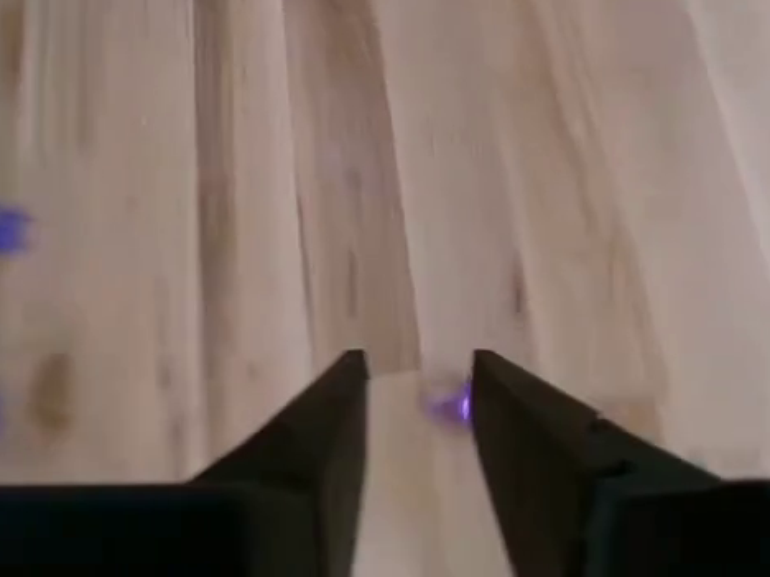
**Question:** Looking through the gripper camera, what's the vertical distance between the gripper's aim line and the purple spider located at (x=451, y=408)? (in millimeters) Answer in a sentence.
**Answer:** In the end effector frame, the vertical misalignment between the approach axis and the purple spider located at (x=451, y=408) is 59mm down.

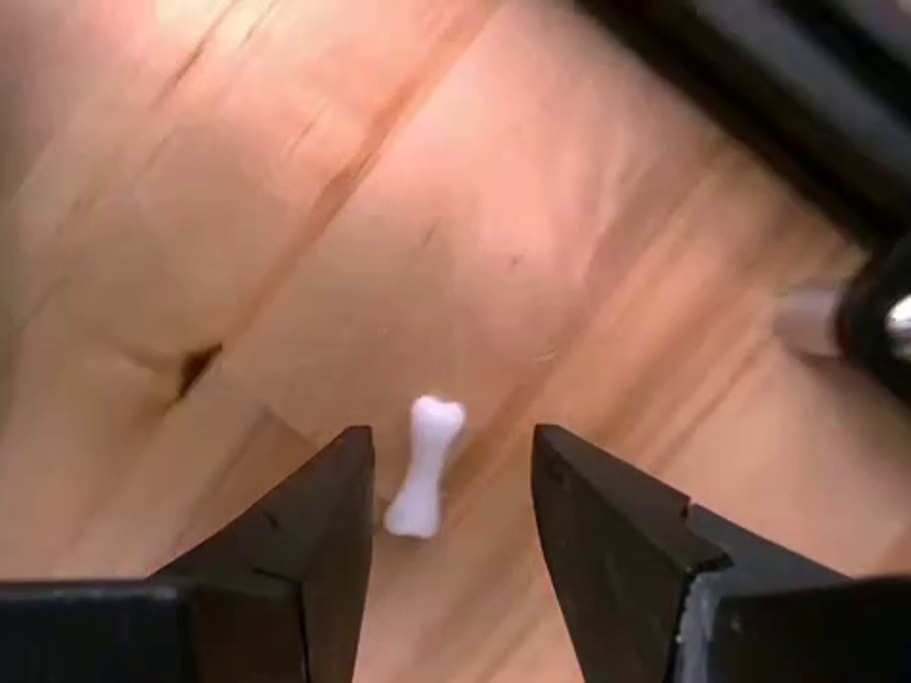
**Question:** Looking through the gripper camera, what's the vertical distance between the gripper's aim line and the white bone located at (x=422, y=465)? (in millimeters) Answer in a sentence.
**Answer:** In the end effector frame, the vertical misalignment between the approach axis and the white bone located at (x=422, y=465) is 4mm down.

